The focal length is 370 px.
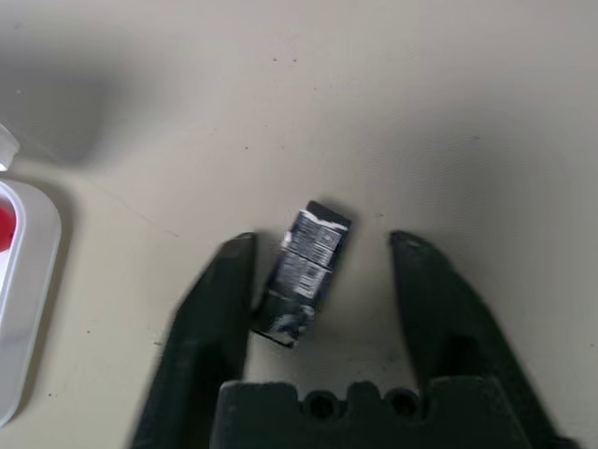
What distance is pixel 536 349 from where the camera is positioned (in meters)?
0.110

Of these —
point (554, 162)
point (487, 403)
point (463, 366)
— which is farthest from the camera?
point (554, 162)

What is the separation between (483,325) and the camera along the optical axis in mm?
80

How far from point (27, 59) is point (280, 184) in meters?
0.104

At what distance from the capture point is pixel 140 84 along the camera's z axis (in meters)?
0.127

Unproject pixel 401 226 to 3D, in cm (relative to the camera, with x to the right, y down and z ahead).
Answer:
(3.5, 0.1, 11.8)

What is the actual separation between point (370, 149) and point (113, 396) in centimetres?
11.5

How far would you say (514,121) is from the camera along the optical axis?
0.115 metres

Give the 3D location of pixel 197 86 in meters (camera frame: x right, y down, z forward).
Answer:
(-0.033, -0.047, 0.125)

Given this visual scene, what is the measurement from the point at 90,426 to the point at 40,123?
10.5cm

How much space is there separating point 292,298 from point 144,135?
7.5cm

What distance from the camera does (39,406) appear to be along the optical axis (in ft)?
0.395

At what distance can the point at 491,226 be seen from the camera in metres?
0.114

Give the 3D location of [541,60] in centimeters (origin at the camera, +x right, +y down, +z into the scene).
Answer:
(7.8, -5.2, 11.5)

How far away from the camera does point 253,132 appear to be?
12.1cm

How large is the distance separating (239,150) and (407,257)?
0.063 m

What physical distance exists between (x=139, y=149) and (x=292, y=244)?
0.207 ft

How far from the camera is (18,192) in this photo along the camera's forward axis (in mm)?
118

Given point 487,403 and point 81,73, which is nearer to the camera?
point 487,403

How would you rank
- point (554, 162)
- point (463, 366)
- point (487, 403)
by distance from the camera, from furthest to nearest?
1. point (554, 162)
2. point (463, 366)
3. point (487, 403)

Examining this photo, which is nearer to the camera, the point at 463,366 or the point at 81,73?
the point at 463,366

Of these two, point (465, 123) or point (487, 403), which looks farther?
point (465, 123)

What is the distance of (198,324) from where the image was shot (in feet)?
0.270
